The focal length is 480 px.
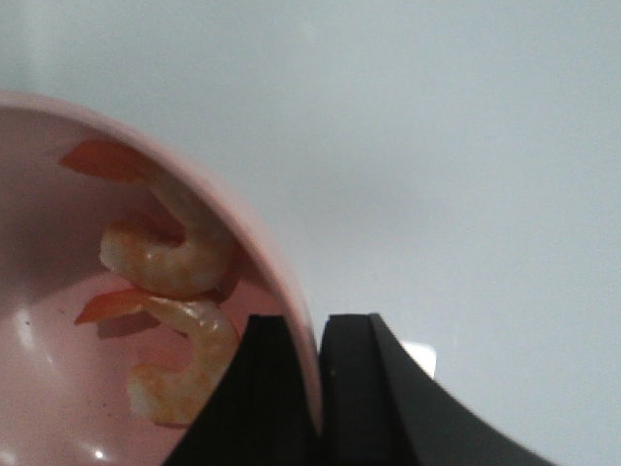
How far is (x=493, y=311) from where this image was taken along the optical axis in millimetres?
225

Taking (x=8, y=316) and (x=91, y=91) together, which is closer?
(x=8, y=316)

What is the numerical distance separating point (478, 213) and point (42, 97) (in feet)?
0.664

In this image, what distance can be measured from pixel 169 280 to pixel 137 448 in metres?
0.055

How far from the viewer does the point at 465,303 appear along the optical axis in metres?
0.224

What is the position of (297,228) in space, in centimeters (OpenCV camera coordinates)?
(-0.6, -0.2, 21.4)

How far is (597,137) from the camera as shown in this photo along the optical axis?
219 mm

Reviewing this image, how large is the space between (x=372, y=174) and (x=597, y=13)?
0.399 feet

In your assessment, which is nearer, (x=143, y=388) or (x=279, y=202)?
(x=143, y=388)

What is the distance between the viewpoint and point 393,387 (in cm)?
8.1

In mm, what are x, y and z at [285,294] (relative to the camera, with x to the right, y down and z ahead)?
(-10, 25, 197)

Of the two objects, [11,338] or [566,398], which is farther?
[566,398]

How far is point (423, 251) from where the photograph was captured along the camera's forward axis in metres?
0.221

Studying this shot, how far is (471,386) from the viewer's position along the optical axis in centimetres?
22.7

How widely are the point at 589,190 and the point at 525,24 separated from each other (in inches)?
3.13

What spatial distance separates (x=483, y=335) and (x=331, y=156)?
10.8 centimetres

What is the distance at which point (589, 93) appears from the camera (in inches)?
8.57

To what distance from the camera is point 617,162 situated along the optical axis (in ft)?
0.723

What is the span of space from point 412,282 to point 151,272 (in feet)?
0.386

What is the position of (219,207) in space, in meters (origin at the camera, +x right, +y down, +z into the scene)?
(-0.039, -0.011, 0.206)

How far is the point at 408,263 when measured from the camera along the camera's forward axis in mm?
220
